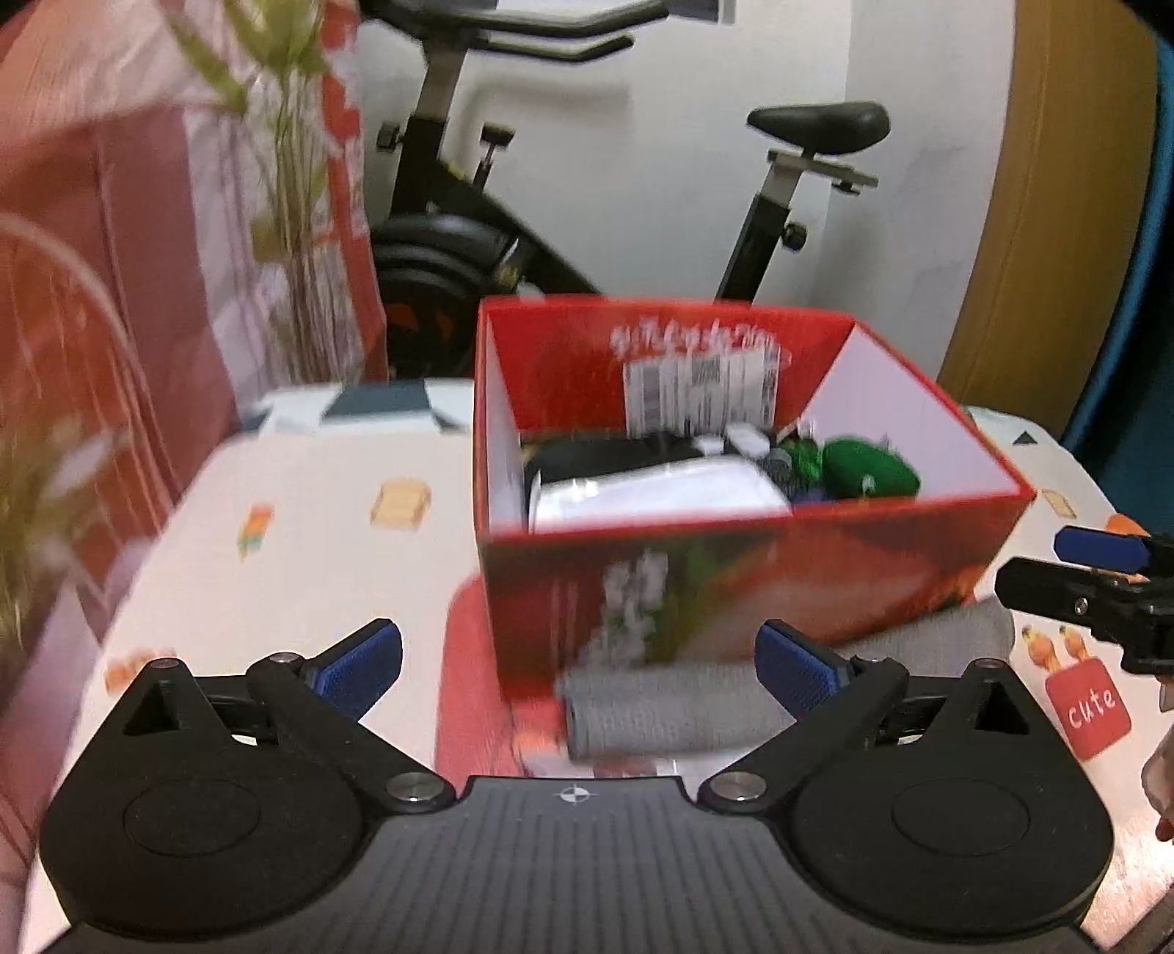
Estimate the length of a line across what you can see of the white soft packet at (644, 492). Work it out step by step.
Real span ~ 14.5 cm
Edges: (532, 500), (772, 484)
Span in the image = sqrt((772 - 532)**2 + (500 - 484)**2) = 241 px
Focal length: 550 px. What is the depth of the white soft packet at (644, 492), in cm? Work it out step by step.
Distance from the camera = focal length * real span / span in the image = 550 * 14.5 / 241 = 33.1 cm
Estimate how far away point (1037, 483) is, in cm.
44.3
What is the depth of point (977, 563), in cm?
25.9
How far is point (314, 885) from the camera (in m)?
0.039
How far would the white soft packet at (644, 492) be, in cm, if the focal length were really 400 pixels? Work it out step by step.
Distance from the camera = focal length * real span / span in the image = 400 * 14.5 / 241 = 24.1 cm
